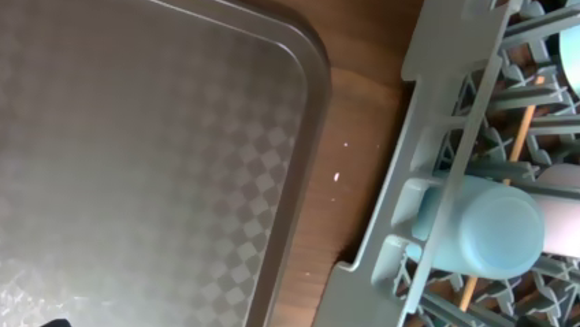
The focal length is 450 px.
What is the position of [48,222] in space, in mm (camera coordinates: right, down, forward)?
(-164, 40, 295)

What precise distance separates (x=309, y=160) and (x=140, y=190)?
0.125 m

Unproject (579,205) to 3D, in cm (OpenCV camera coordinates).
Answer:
(19.4, 2.9, 29.7)

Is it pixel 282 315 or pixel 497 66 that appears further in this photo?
pixel 282 315

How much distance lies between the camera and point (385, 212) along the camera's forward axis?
31.1 centimetres

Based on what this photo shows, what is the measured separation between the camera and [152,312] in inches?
12.34

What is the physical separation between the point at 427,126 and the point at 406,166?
0.029m

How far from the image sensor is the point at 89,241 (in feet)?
0.990

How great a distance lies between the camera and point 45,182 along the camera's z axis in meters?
0.294

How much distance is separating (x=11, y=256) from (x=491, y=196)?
0.312m

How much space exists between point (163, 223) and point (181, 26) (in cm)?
13.8

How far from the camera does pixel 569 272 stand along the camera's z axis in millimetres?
340

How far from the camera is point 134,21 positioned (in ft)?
1.000

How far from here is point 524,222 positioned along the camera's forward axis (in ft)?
0.886

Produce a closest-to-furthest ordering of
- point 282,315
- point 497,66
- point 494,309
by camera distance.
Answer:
point 497,66
point 282,315
point 494,309

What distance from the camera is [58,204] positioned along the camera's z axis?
0.972 feet

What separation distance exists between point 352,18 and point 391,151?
107 millimetres

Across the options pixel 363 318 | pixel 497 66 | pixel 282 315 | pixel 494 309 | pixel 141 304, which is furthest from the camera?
pixel 494 309

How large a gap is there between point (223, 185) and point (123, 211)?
7.2 centimetres

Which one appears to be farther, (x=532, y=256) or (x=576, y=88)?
(x=576, y=88)

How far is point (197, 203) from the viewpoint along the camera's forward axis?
319 mm

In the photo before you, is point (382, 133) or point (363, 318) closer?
point (363, 318)

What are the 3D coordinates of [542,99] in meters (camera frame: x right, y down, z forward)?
(0.164, -0.041, 0.292)
